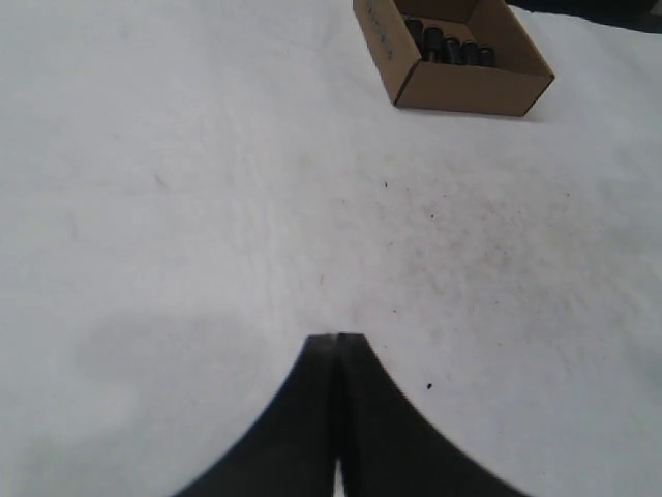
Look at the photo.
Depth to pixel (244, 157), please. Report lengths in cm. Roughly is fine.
35
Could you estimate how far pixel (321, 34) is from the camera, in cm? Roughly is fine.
46
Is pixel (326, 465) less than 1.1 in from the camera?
No.
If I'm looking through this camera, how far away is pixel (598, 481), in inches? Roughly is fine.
12
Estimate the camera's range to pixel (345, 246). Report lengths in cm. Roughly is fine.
34
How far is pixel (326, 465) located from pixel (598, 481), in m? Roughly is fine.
0.30
